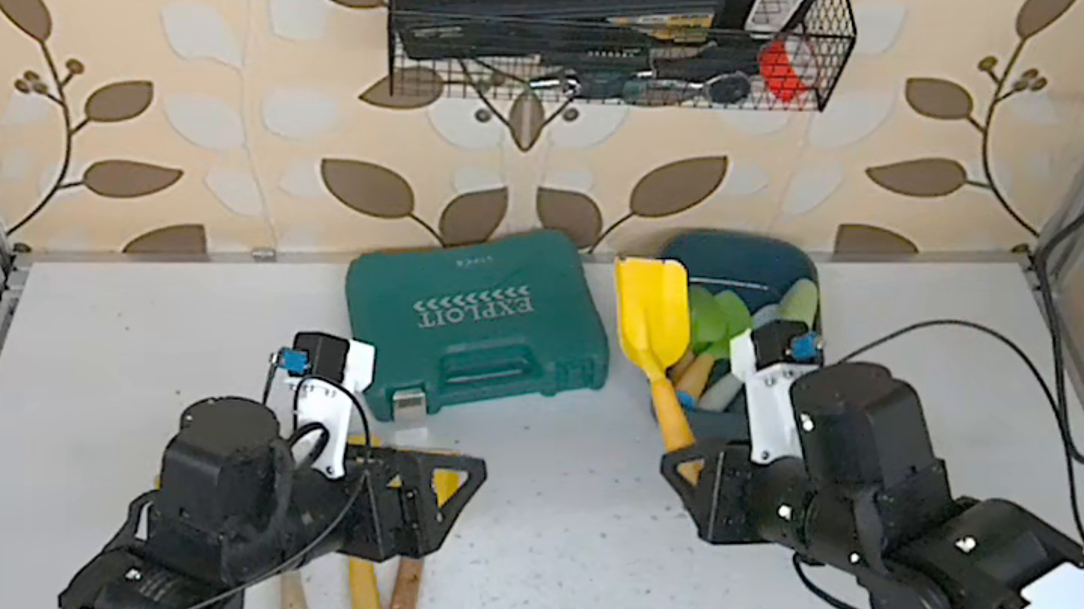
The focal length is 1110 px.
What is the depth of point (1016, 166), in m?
1.167
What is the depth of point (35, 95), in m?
1.106
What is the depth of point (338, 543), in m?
0.706
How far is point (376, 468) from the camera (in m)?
0.694
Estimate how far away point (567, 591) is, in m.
0.979
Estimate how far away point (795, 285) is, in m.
1.145
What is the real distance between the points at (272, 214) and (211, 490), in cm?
67.3
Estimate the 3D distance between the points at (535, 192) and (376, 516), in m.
0.595
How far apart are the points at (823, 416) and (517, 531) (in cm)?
44.6
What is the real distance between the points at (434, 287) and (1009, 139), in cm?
61.0
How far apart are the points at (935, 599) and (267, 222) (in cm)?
86.1
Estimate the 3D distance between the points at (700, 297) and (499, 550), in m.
0.379
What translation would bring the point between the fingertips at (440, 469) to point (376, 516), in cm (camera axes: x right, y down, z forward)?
-3.9, 2.0, -10.1
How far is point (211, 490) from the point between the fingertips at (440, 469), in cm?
22.6
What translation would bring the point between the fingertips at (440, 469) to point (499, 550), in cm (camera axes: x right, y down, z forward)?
5.1, 9.3, 21.2
